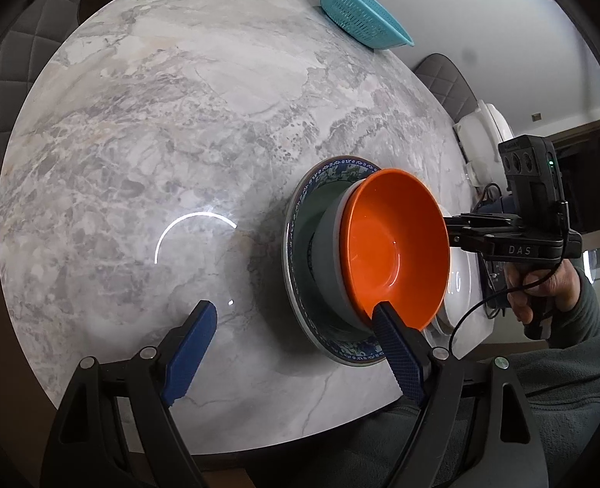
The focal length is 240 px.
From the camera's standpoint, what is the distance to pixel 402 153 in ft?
1.063

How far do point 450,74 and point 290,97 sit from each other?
117.4 centimetres

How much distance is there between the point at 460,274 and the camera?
0.339 m

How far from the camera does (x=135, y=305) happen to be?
0.120 meters

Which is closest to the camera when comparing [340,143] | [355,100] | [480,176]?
[340,143]

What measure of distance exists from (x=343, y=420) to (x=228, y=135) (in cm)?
29.4

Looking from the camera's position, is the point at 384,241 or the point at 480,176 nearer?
the point at 384,241

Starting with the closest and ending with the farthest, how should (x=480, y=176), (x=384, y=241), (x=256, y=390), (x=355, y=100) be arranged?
(x=256, y=390)
(x=384, y=241)
(x=355, y=100)
(x=480, y=176)

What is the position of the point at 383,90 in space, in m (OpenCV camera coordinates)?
(0.152, -0.277, 0.342)

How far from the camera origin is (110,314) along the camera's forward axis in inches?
4.28

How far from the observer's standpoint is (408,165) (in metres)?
0.328

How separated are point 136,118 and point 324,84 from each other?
22.4cm

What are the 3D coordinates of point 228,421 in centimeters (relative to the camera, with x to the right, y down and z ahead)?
(-5.4, 13.6, 13.6)

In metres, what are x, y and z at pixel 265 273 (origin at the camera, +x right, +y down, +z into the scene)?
(-0.026, 0.022, 0.174)

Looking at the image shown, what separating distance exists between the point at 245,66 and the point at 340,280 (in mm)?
227

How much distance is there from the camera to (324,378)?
19.0 centimetres

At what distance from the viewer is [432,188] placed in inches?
14.60

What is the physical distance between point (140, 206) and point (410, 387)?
0.582 feet

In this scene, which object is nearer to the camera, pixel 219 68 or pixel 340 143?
pixel 219 68

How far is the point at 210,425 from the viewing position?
128 mm

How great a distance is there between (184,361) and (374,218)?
0.549 ft

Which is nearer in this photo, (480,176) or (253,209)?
(253,209)

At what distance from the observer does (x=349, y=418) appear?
0.653 feet
